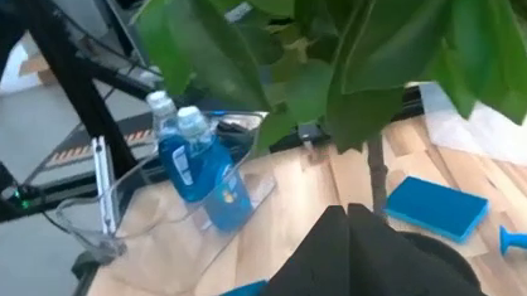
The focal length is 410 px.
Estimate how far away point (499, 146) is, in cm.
51.5
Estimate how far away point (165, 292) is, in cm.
47.4
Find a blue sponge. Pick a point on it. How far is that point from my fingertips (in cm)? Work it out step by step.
Where the fingertips would meet: at (346, 221), depth ≈ 10.9 cm
Blue sponge: at (440, 208), depth ≈ 46.5 cm
Ahead = object depth - fingertip depth = 46.5 - 10.9 = 35.6 cm
Right of the fingertips ≈ 14.2 cm
Down from the fingertips ≈ 4.6 cm
Distance = √(ahead² + right² + down²) = √(35.6² + 14.2² + 4.6²) = 38.6 cm
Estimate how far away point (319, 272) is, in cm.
6.7
